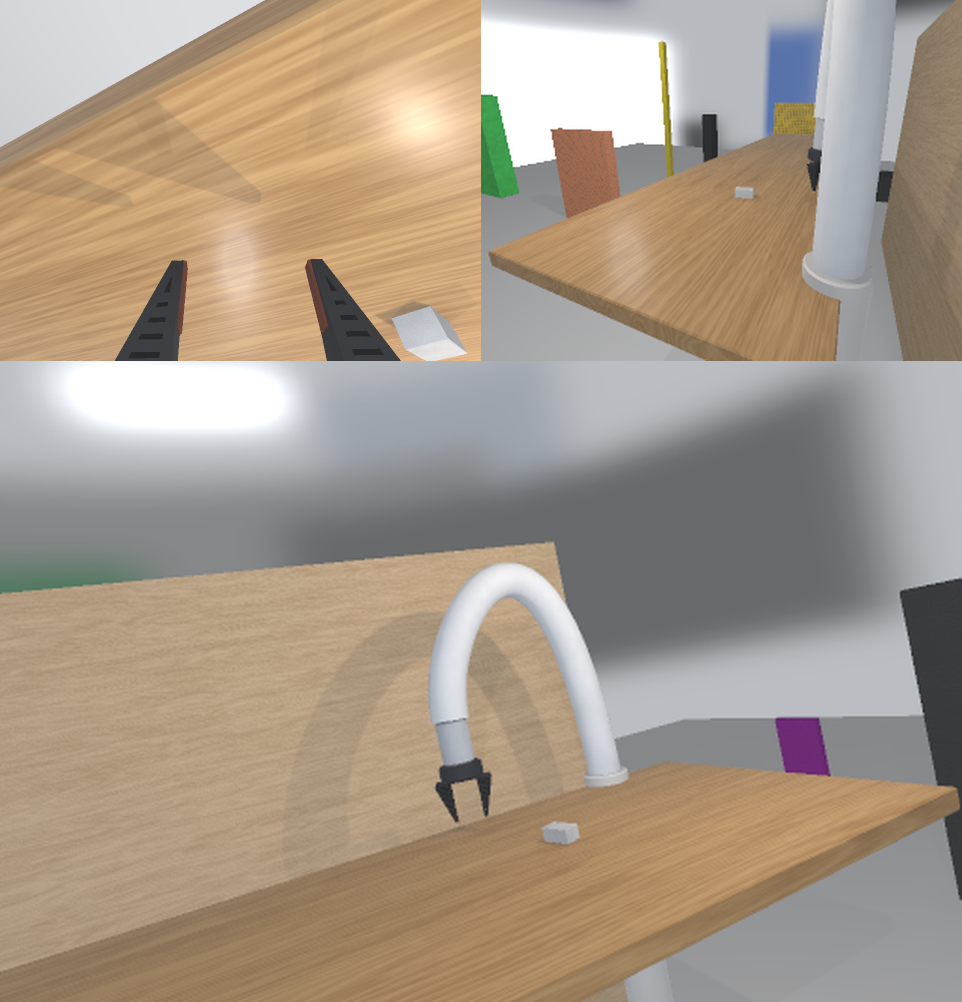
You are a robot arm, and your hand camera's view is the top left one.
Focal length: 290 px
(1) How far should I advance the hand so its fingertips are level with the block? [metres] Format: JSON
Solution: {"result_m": 0.010}
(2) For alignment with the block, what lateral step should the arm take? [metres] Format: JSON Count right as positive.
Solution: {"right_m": 0.126}
